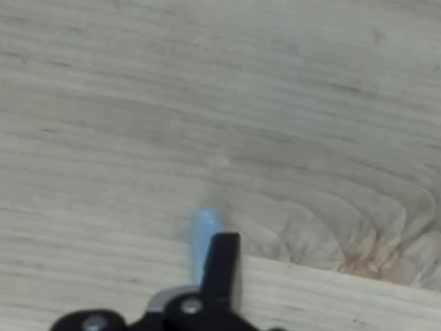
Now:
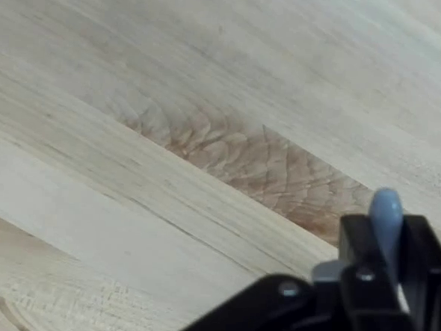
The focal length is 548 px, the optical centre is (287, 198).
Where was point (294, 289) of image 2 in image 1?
on the gripper
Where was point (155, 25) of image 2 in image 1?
[255, 70]
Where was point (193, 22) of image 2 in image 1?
[321, 38]
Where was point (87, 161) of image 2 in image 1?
hidden
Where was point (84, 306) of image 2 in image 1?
out of view
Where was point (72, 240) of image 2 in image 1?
out of view
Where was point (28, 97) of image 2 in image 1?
[90, 264]
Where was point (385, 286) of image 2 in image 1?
on the gripper
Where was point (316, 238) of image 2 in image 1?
out of view
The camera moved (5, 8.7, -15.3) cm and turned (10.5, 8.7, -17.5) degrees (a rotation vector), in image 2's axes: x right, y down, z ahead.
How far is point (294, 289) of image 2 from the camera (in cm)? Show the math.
Same point in image 1: it moves with the camera, so can't triangulate
Depth by eye ≈ 12.0 cm
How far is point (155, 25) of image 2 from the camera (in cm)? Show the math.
Same point in image 1: (255, 70)
Lens distortion: small
With the camera's turn undone = (255, 70) rotated by (-10.5, -8.7, 17.5) degrees = (198, 154)
Parallax in y = 154 − 25 = 129 px
Pixels from centre = 154 − 198 = -44 px
Depth = (focal length × move down − pixels from centre × move ahead) / parallax = (548 × 8.7 − (-44) × (-15.3)) / 129 = (4767.6 − 673.2) / 129 = 4094.4 / 129 = 31.7 cm
